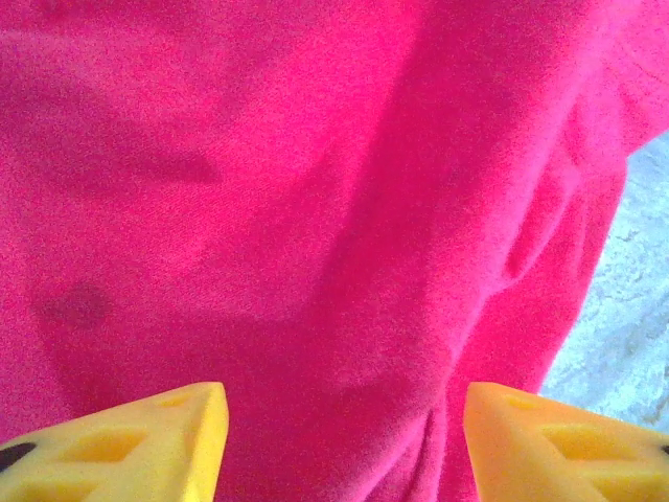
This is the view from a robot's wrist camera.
[request] For this image, is the surface at <633, 159> less than 30 cm away from the camera? Return a boolean.
[reply] true
[request] Straight-line distance, the surface at <89, 454> to the surface at <507, 144> in cm?
[reply] 14.4 cm
[request] What is the depth value of the surface at <507, 144> in cm?
[reply] 14.2 cm
[request] The surface at <89, 454> — depth in cm?
[reply] 6.7 cm
[request] How far off is the surface at <610, 99> from the surface at <633, 159> in cm?
[reply] 4.3 cm
